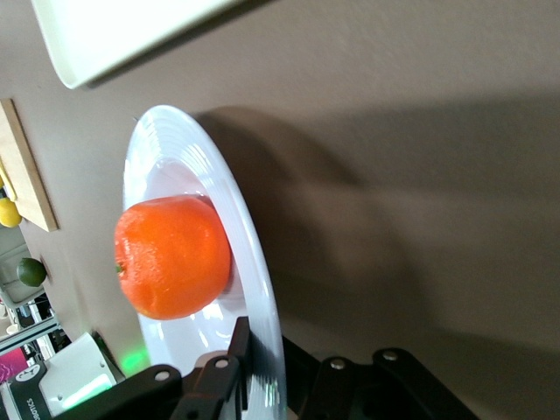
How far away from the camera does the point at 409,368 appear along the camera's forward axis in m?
0.103

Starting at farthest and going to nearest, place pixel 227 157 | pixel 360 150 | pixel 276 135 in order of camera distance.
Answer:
pixel 227 157
pixel 276 135
pixel 360 150

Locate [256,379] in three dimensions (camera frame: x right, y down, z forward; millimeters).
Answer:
(-10, 66, 132)

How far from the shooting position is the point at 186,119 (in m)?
0.147

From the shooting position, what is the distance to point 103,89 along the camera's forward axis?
0.970 ft

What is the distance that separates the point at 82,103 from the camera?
1.118ft

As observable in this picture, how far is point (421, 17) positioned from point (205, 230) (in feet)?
0.423

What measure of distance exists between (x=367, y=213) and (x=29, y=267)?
43.18 inches

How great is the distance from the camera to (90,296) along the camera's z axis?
2.012ft

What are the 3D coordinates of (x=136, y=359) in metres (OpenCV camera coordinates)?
(-0.225, 0.228, 0.517)

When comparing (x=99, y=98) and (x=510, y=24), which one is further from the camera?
(x=99, y=98)

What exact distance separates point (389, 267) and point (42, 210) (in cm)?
66.9

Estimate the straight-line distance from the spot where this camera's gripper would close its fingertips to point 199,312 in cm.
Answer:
9.0

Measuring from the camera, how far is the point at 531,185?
0.100 metres

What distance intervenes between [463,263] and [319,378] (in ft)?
0.214

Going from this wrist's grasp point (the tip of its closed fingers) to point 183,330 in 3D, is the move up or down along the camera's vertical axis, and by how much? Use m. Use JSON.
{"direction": "down", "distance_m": 0.030}

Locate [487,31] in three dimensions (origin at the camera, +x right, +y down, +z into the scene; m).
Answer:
(0.059, -0.052, 0.097)

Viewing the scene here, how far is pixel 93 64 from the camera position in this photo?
28.5 centimetres

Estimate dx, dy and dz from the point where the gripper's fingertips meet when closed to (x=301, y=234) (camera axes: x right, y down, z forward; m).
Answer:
(0.021, -0.048, 0.011)

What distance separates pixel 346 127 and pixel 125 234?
0.385 feet

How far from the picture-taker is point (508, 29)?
0.093 meters

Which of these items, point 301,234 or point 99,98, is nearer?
point 301,234

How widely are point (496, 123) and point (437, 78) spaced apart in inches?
0.93

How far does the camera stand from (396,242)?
139mm

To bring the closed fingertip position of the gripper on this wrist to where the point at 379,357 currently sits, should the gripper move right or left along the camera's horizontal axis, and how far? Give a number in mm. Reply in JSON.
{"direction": "right", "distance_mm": 43}

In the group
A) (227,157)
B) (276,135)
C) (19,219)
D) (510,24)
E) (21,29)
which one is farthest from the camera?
(19,219)

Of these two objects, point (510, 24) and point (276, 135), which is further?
point (276, 135)
